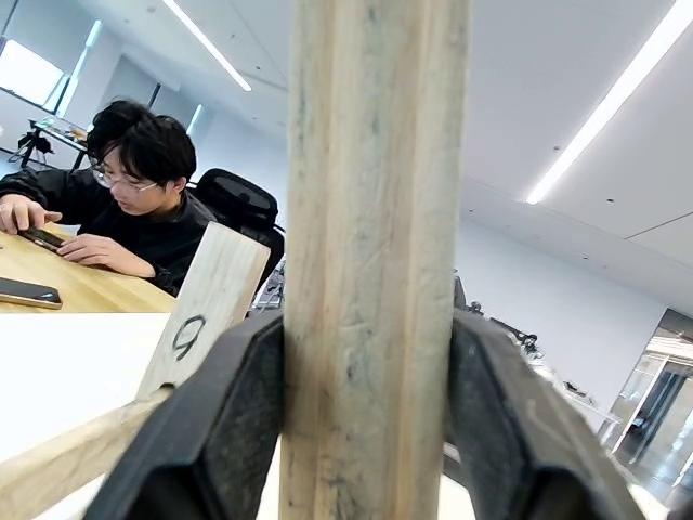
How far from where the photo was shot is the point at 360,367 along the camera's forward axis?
0.076 metres

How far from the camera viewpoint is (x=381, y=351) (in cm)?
7.5

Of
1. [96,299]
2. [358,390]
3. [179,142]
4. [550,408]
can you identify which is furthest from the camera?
[179,142]

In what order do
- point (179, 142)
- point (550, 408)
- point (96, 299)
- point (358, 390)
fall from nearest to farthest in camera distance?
1. point (550, 408)
2. point (358, 390)
3. point (96, 299)
4. point (179, 142)

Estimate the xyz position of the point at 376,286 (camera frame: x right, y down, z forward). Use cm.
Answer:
(0.5, 0.0, 7.5)

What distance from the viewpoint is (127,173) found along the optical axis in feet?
2.613

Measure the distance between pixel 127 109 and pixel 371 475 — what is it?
0.991 metres

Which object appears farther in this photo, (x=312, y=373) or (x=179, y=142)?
(x=179, y=142)

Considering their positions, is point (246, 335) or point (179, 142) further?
point (179, 142)

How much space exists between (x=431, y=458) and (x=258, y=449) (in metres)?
0.041

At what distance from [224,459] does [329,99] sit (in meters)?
0.076

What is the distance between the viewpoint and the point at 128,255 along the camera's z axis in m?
0.810

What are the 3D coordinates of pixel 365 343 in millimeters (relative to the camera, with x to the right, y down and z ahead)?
(2, 14, 75)

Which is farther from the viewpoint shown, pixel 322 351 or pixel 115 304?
pixel 115 304

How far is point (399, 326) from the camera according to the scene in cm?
7.5

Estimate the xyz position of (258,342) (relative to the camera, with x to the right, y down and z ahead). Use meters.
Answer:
(-0.021, 0.013, 0.070)

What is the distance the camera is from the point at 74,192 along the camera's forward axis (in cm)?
89.5

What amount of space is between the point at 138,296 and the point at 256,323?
29.93 inches

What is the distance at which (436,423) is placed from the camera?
79 millimetres

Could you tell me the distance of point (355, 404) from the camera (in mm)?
76

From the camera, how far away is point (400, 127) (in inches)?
2.86

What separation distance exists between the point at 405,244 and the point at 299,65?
0.048 meters
